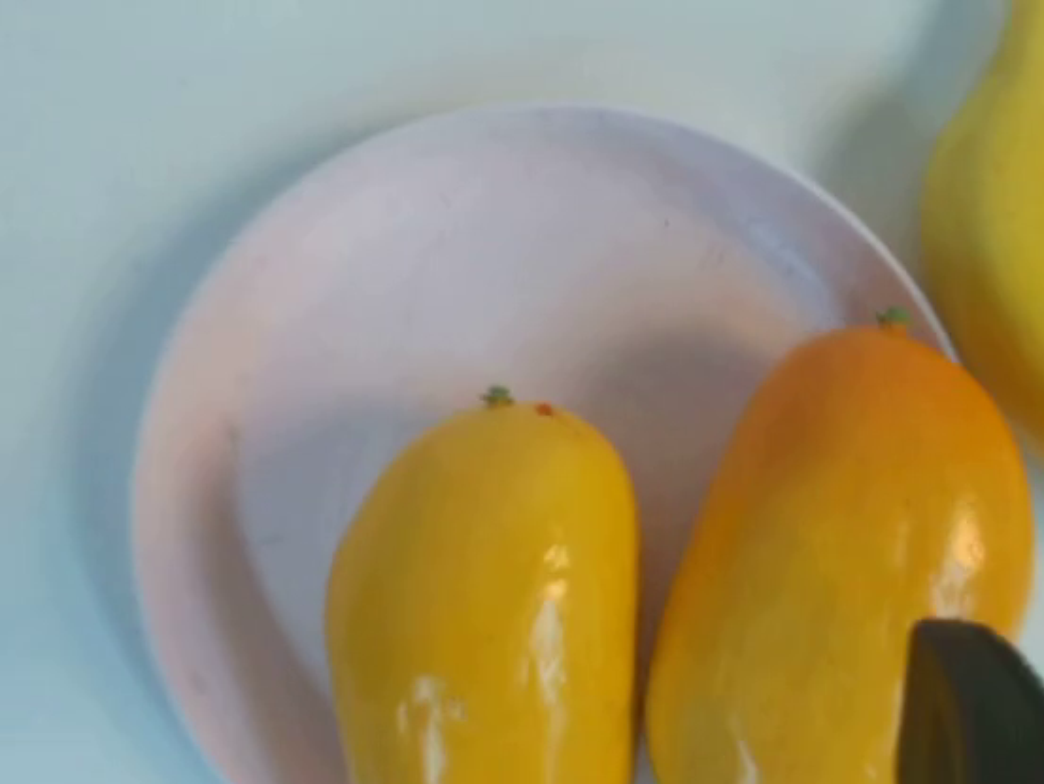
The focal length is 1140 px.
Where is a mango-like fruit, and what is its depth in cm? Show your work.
Position in the image: (484, 590)
Opposite edges: (329, 648), (635, 648)
Size in the image = 635 - 329 = 306 px
Real size ≈ 6.1 cm
Distance from the camera = focal length · real size / size in the image = 1140 · 6.1 / 306 = 22.7 cm
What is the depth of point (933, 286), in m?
0.240
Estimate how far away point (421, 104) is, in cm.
25.1
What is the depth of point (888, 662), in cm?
20.0
